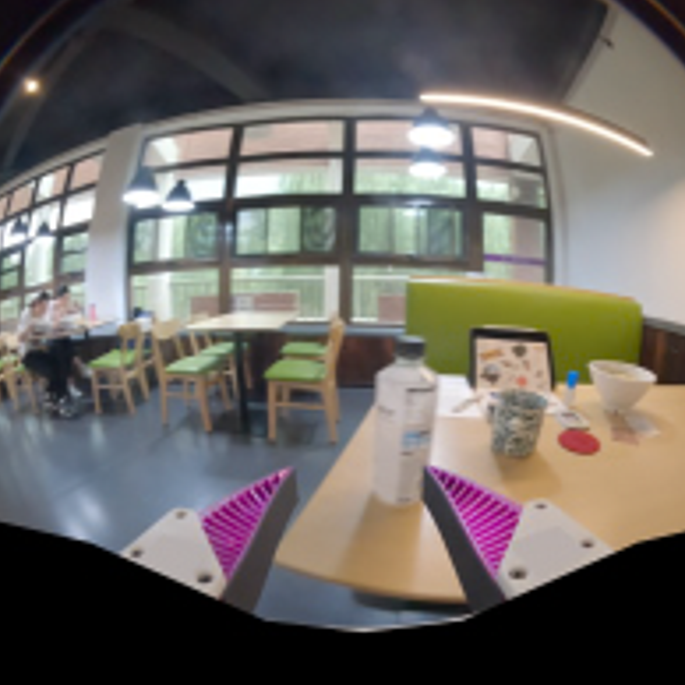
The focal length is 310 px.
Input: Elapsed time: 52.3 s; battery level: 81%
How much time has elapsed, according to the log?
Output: 52.3 s
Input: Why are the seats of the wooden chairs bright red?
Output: They aren't red; they're green.
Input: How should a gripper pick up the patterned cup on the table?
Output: Grip it gently around its sides and keep it upright in case it holds liquid.
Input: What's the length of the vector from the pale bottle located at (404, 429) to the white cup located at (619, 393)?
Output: 0.55 metres
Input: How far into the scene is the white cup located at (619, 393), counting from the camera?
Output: 0.45 metres
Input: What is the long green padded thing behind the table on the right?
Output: A bench seat backrest
